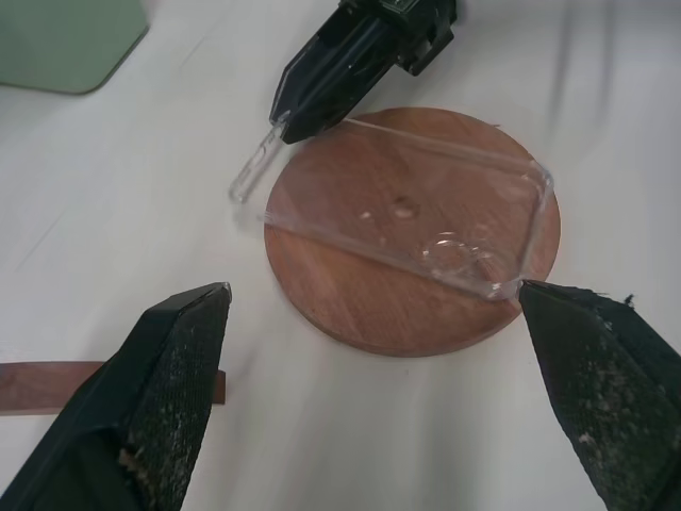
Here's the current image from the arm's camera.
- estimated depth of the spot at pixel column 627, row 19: 253 millimeters
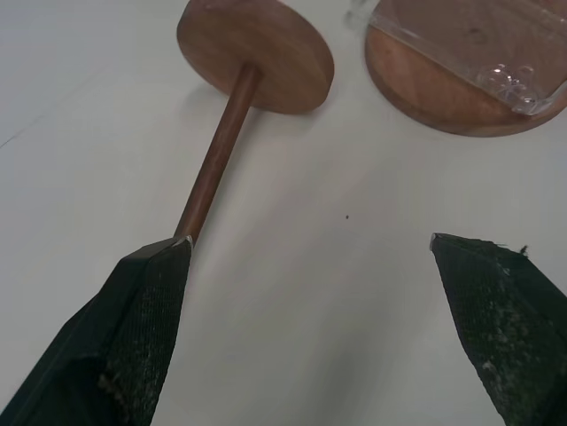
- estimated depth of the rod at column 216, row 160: 183 millimeters
